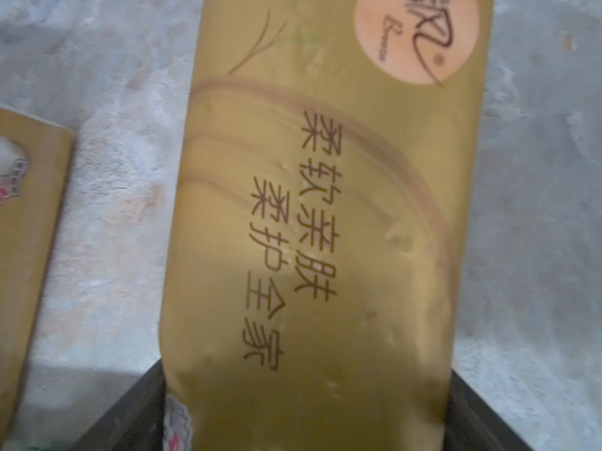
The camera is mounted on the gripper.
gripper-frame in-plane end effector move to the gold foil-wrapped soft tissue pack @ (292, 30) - 0.002m to the left; 0.088m up
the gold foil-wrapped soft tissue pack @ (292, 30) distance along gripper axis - 0.018m
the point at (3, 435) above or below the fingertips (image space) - below
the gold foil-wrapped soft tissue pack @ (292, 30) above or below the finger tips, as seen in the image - above
